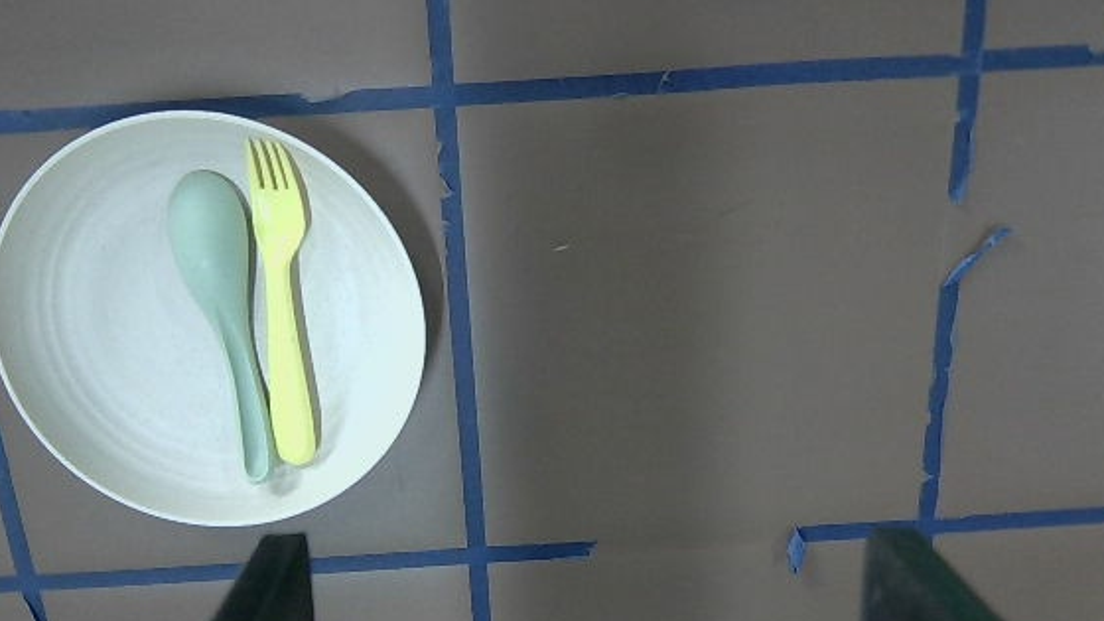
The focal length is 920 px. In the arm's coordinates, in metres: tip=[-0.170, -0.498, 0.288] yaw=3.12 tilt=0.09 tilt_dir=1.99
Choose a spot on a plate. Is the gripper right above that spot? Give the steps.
Plate: at (111, 361)
Where the gripper would land: (532, 236)
Gap right in the picture ≈ -0.206 m
Gap up in the picture ≈ -0.055 m
Picture right, in the arm's axes = (cos(yaw), sin(yaw)) = (cos(3.12), sin(3.12)) = (-1.000, 0.022)
Picture up, in the arm's axes = (-sin(yaw), cos(yaw)) = (-0.022, -1.000)
Move = gap right · picture right + gap up · picture up = -0.206 · (-1.000, 0.022) + (-0.055) · (-0.022, -1.000) = (0.207, 0.050) m
Target = tip + move = (-0.170, -0.498) + (0.207, 0.050) = (0.037, -0.448) m
Distance to move = √(0.207² + 0.050²) = 0.213 m
Lined up (within 0.02 m)? 0.213 ≥ 0.02, so no
